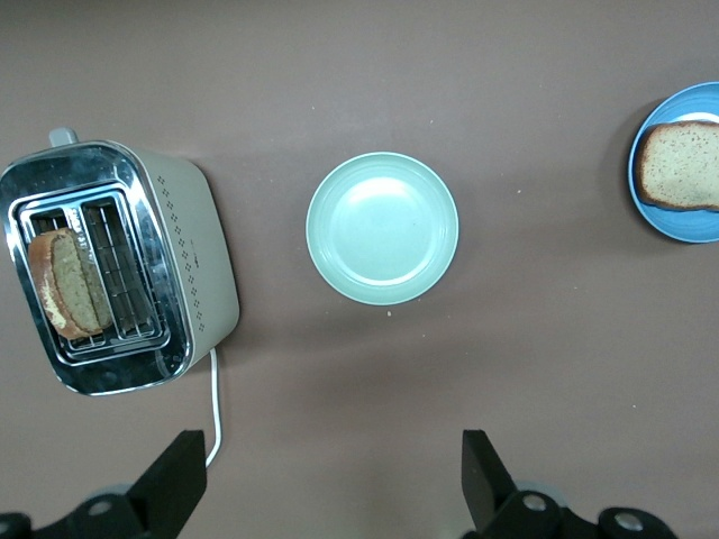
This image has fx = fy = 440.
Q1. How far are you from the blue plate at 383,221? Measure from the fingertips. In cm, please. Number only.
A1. 44.1

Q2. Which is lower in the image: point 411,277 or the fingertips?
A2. the fingertips

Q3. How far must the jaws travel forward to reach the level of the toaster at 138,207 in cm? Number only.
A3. 25.8

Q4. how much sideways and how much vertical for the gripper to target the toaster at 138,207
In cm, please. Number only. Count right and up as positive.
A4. -20.4, 10.4

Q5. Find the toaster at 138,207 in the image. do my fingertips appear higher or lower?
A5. lower

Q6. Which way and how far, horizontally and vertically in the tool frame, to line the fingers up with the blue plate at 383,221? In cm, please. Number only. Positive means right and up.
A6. 3.7, 9.5

